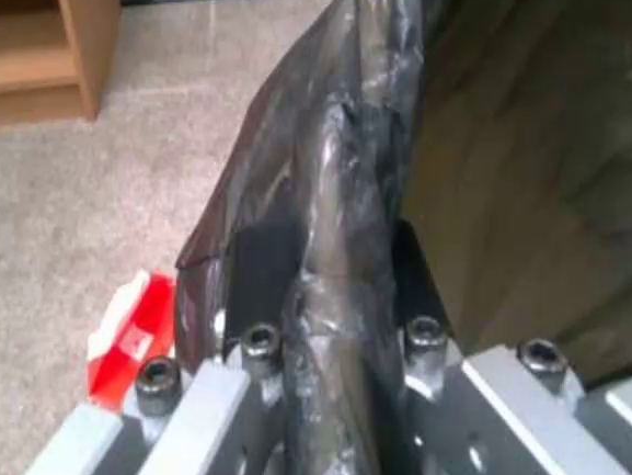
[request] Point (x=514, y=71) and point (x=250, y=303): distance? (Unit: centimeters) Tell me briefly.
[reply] Looks like 12.7 cm.
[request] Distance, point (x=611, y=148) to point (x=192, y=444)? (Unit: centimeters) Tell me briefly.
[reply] I'd say 18.3 cm.
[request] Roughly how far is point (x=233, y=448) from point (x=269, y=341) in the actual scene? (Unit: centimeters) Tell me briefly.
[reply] Around 2.0 cm, point to point.
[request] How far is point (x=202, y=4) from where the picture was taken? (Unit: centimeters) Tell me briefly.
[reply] Close to 113.7 cm.
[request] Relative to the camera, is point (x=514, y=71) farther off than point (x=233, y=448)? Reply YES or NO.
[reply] YES
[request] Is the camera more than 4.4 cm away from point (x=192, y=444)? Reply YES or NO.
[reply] YES
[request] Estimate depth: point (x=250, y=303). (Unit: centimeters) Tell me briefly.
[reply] Approximately 11.2 cm.
